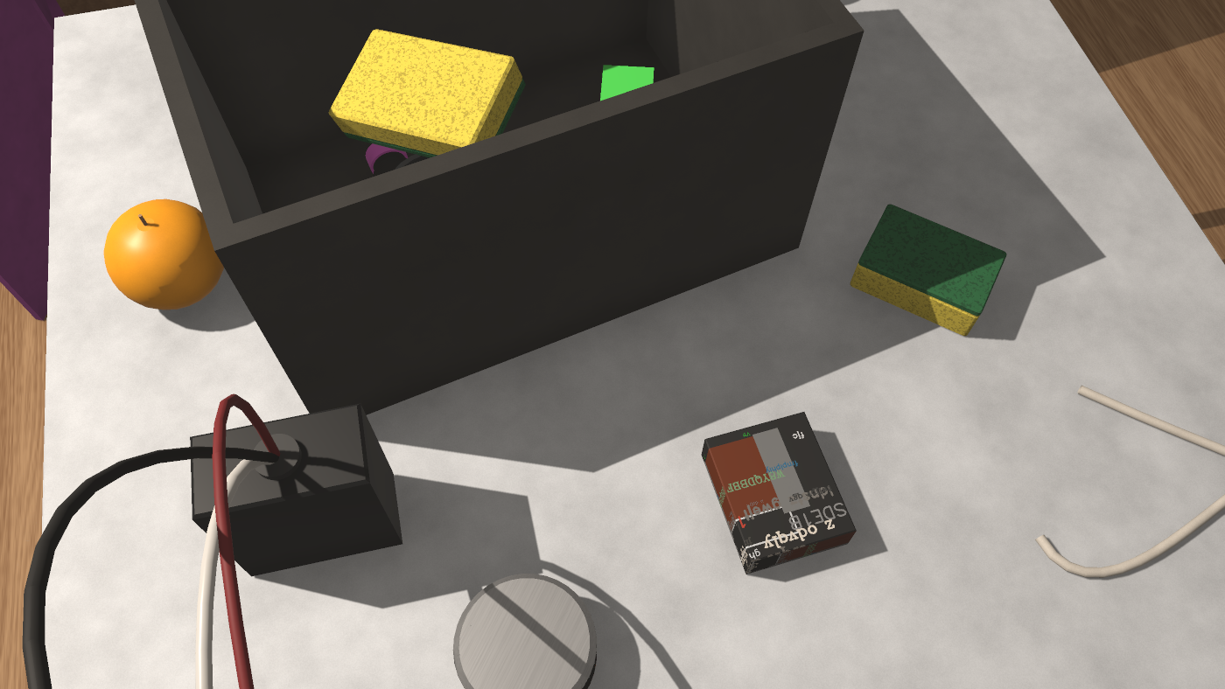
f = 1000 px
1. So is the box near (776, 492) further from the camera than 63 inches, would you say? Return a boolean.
False
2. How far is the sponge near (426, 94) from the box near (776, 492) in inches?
Measured point to point, the sponge near (426, 94) and the box near (776, 492) are 13.7 inches apart.
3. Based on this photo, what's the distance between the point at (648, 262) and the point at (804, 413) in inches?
A straight line from the point at (648, 262) to the point at (804, 413) would be 5.8 inches long.
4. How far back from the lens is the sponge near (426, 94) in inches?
As far as I can tell, the sponge near (426, 94) is 26.4 inches from the camera.
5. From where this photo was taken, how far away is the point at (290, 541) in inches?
The estimated depth of the point at (290, 541) from the camera is 23.9 inches.
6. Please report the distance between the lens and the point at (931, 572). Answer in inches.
As far as I can tell, the point at (931, 572) is 25.6 inches from the camera.
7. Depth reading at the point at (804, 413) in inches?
From where the picture was taken, the point at (804, 413) is about 26.6 inches away.
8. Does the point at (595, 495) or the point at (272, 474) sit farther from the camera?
Of the point at (595, 495) and the point at (272, 474), the more distant from the viewpoint is the point at (595, 495).
